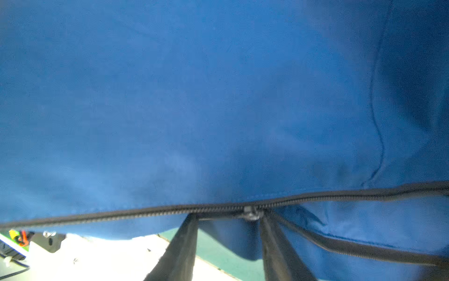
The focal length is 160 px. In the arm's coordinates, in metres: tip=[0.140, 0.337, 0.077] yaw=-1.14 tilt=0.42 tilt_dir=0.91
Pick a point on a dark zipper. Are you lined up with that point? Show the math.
Dark zipper: pixel (220, 211)
Going straight down, the gripper lands at: (224, 216)
Error right in the image ≈ -0.002 m
Error up in the image ≈ 0.004 m
Image right, in the arm's axes = (cos(yaw), sin(yaw)) = (cos(-1.14), sin(-1.14)) = (0.418, -0.909)
Image up, in the arm's axes = (-sin(yaw), cos(yaw)) = (0.909, 0.418)
Move = error right × image right + error up × image up = -0.002 × (0.418, -0.909) + 0.004 × (0.909, 0.418) = (0.003, 0.003) m
Goal = tip + move = (0.140, 0.337) + (0.003, 0.003) = (0.143, 0.340) m
Length of the move = √(0.003² + 0.003²) = 0.004 m
Lined up (within 0.02 m)? 0.004 < 0.02, so yes
